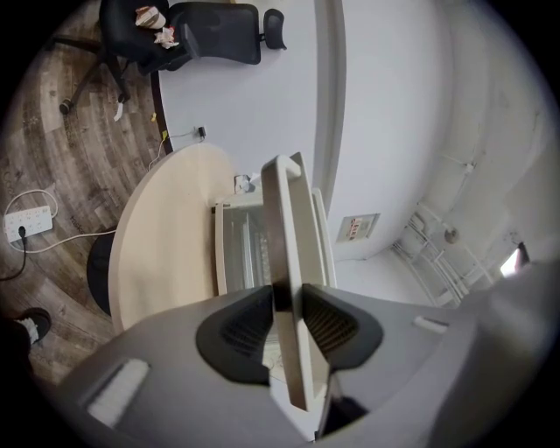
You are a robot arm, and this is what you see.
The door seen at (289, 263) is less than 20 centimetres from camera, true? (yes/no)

Yes.

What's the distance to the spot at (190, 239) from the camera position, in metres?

Close to 0.205 metres.

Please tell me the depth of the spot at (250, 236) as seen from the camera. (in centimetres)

I'd say 31.1 centimetres.

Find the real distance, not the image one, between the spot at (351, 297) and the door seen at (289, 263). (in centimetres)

Straight line: 5.1 centimetres.

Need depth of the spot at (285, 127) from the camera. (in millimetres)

875 millimetres from the camera.

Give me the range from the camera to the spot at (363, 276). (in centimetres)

Around 172.5 centimetres.

